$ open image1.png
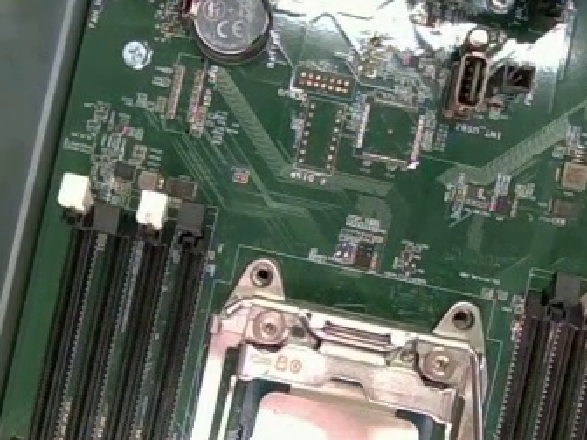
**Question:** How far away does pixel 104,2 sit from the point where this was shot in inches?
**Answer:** 7.5 in.

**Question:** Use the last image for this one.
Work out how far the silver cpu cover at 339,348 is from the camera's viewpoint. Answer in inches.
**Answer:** 7.2 in.

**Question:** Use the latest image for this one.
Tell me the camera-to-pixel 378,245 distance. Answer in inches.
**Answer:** 7.4 in.

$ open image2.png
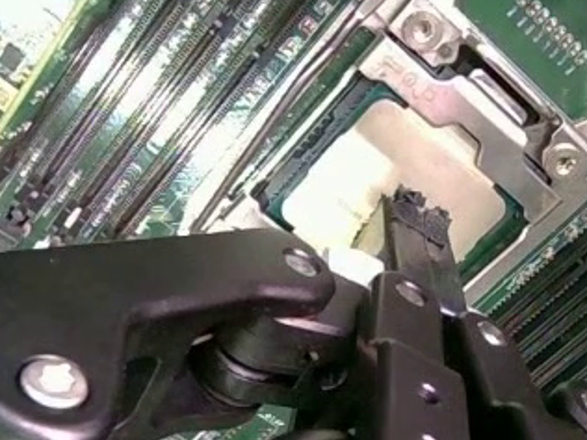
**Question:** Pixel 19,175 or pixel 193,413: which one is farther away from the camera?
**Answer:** Pixel 19,175.

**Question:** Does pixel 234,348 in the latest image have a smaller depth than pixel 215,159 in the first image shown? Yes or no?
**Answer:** Yes.

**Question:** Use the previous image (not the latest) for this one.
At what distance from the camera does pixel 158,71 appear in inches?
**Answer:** 7.5 in.

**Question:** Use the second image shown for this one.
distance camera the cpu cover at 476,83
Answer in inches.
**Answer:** 6.5 in.

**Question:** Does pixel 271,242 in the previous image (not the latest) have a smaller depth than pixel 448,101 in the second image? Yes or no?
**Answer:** No.

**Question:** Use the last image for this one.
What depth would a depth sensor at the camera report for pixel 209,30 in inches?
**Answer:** 6.5 in.

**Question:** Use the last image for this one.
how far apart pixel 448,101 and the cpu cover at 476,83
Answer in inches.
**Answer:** 0.3 in.

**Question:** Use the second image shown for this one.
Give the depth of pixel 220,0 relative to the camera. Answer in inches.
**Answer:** 6.4 in.

